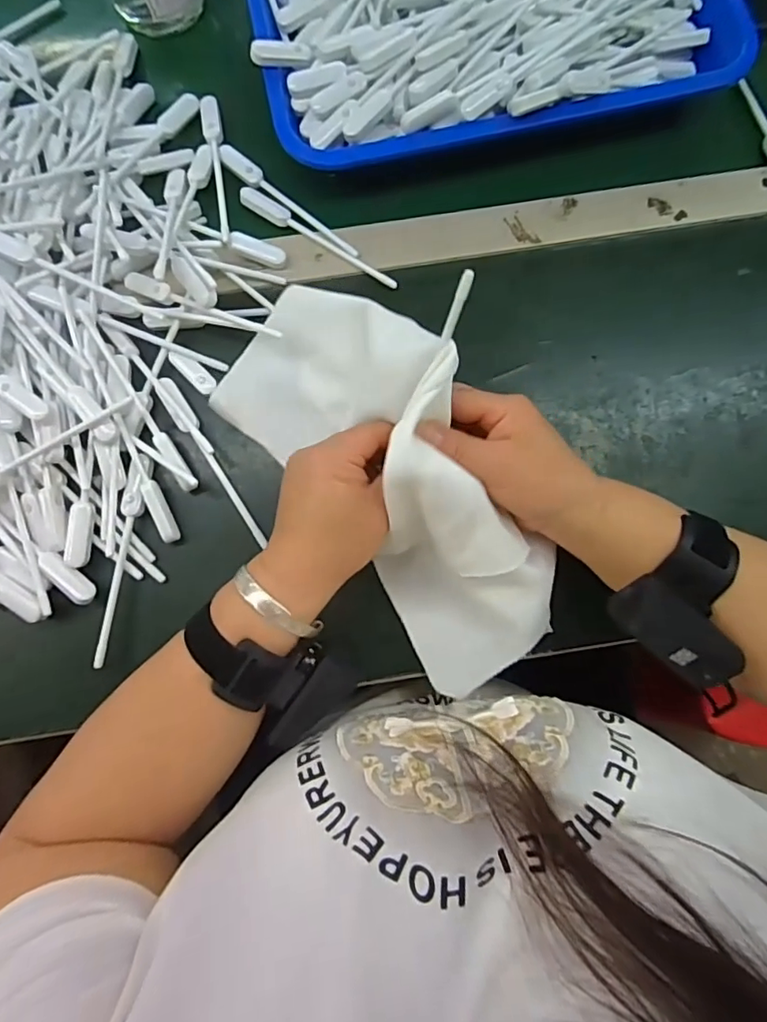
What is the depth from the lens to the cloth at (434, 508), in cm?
32.9
